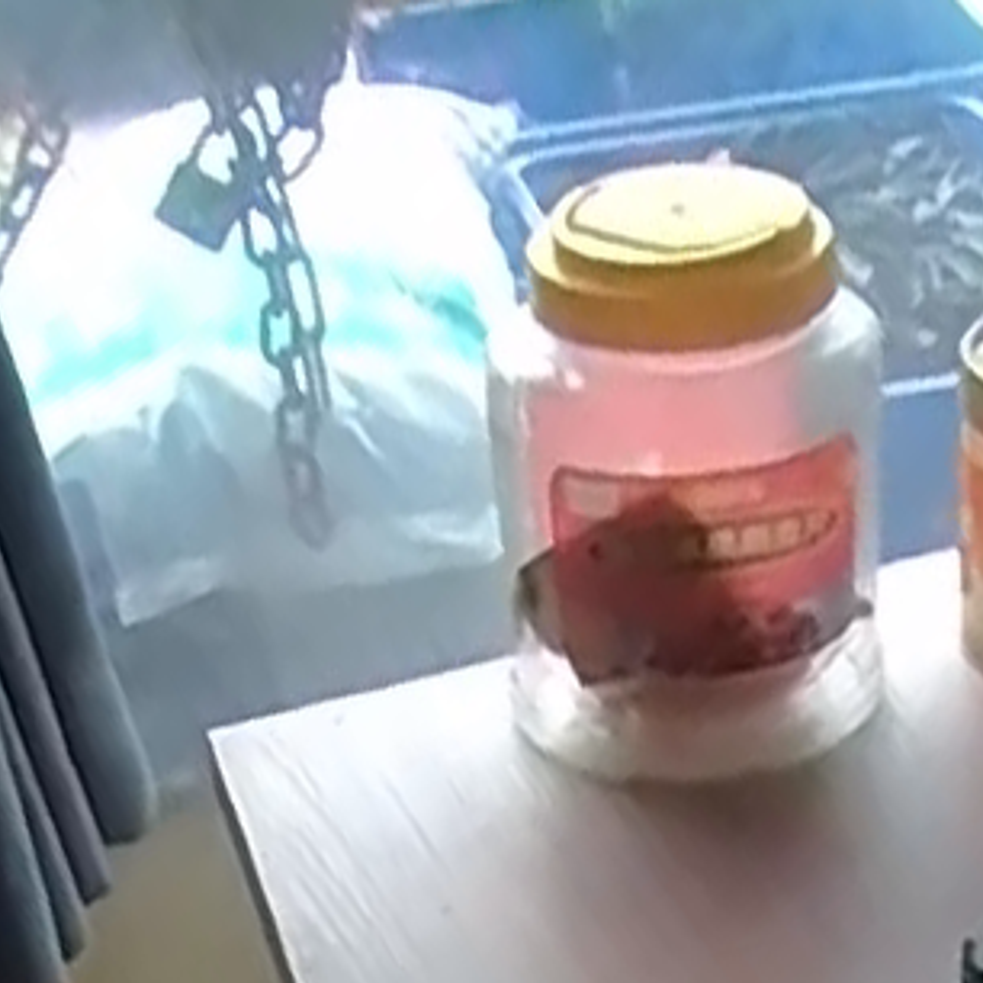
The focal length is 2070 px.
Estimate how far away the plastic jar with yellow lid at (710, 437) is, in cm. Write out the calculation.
Opposite edges: (686, 164), (682, 782)
True span ≈ 18.3 cm
Apparent span = √((686 − 682)² + (782 − 164)²) = 618 px
Distance from the camera = focal length × true span / apparent span = 2070 × 18.3 / 618 = 61.3 cm
